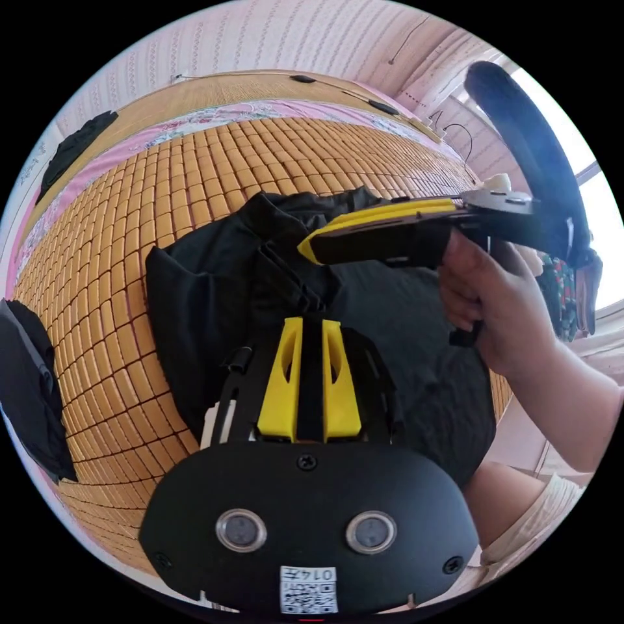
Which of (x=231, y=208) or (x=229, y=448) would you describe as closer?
(x=229, y=448)

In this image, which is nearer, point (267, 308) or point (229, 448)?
point (229, 448)

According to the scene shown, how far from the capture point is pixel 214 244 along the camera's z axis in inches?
6.98

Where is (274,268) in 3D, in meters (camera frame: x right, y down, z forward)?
(-0.042, -0.050, 0.178)

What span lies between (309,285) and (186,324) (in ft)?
0.433

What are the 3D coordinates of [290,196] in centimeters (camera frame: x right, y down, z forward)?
(-3.4, -15.8, 20.6)

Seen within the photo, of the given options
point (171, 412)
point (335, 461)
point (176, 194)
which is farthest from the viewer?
point (176, 194)

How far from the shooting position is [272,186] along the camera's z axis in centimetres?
21.9

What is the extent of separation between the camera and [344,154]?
283 millimetres

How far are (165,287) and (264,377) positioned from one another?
0.146 m

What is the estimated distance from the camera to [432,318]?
246mm

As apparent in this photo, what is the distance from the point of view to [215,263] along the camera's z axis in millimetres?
175

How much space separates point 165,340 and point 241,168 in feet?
0.867

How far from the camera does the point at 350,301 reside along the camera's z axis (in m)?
0.208

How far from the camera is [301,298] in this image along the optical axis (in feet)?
0.595

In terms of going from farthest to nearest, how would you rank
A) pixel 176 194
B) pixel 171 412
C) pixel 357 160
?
pixel 357 160, pixel 176 194, pixel 171 412

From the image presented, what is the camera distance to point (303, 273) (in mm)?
195

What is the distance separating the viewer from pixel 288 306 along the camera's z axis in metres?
0.181

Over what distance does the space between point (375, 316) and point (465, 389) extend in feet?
0.761

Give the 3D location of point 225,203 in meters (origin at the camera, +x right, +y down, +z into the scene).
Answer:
(-0.120, -0.151, 0.196)

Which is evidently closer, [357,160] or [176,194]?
[176,194]

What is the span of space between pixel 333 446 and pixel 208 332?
158mm

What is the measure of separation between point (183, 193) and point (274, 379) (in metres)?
0.285
